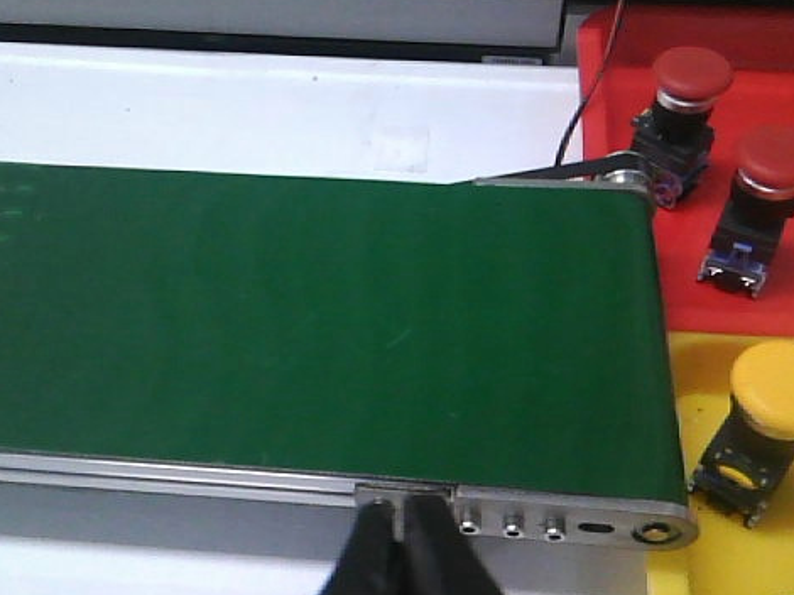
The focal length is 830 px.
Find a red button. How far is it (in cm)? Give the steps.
Position in the image: (691, 73)
Edges: (654, 73), (732, 73)
Size in the image = 732 − 654 = 78 px
True size ≈ 3.6 cm
Distance from the camera = focal length × true size / size in the image = 830 × 3.6 / 78 = 38.3 cm
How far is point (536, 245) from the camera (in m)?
0.344
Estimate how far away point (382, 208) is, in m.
0.361
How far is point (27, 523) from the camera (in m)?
0.354
